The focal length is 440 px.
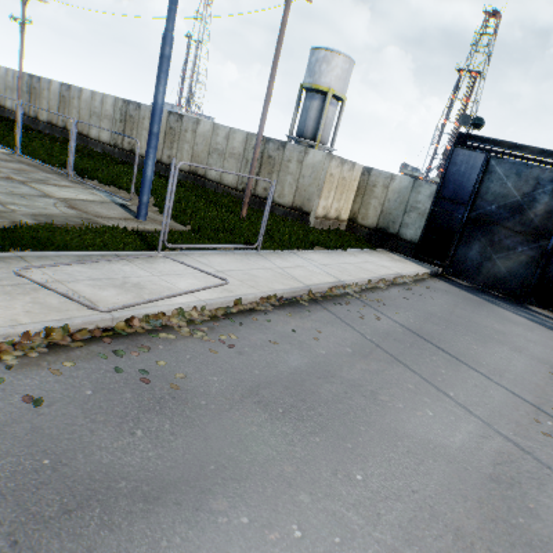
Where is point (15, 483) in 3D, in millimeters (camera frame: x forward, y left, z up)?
(3725, 2144, -1729)

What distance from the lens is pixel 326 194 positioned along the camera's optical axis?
2133 cm

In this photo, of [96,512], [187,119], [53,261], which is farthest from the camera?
[187,119]

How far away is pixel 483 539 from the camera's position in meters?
4.16

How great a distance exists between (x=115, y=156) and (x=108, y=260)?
22.5 metres

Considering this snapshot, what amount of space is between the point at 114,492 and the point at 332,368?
4.28 meters

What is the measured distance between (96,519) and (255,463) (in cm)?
161

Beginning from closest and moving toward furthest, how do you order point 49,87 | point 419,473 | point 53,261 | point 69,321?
point 419,473 < point 69,321 < point 53,261 < point 49,87

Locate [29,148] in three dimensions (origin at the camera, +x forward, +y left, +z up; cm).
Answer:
(2249, 1145, 587)

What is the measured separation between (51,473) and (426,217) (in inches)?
795

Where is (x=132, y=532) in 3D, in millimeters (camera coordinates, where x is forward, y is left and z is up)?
(3465, 1140, -2054)

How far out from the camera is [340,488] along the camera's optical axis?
4.47m

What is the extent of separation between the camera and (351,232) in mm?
23645

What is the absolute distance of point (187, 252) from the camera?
11667 millimetres

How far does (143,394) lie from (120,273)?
13.2ft

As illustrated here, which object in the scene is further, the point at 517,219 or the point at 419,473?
the point at 517,219

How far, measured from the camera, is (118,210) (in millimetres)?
14467

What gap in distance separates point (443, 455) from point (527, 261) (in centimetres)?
1618

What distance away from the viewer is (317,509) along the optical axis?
13.5 feet

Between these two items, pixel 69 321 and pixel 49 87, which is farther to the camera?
pixel 49 87

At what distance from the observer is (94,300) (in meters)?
7.26

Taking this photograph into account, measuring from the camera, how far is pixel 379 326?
1024 centimetres
